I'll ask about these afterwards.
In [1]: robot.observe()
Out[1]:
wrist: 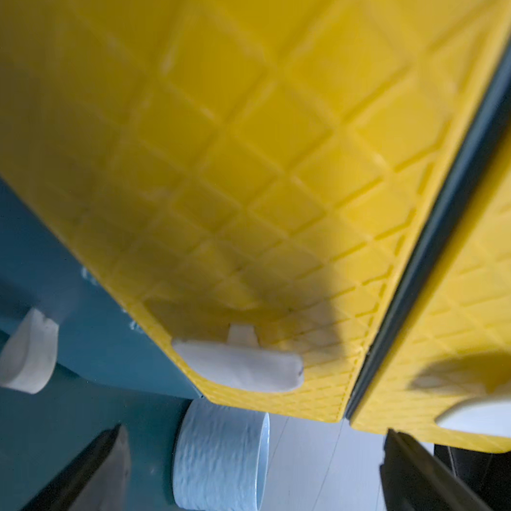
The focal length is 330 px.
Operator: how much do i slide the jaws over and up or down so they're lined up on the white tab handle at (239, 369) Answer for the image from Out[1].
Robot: Jog 0.005 m left and 0.021 m up.
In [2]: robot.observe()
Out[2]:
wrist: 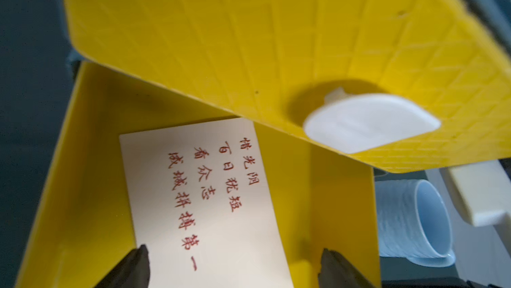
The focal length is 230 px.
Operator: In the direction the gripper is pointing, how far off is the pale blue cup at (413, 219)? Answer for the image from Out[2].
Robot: 0.142 m or so.
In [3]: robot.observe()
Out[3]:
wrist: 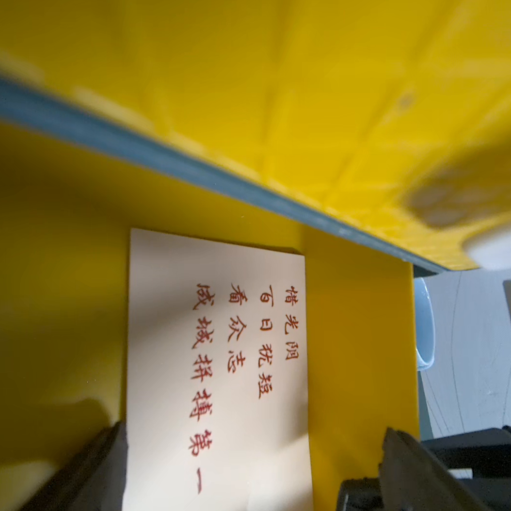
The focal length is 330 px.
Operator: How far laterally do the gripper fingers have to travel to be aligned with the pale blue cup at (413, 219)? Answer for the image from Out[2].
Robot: Roughly 0.218 m right for the pale blue cup at (413, 219).
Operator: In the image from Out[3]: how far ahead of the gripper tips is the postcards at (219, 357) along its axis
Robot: Roughly 0.034 m.
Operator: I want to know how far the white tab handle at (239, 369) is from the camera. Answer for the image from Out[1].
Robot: That's 0.094 m.
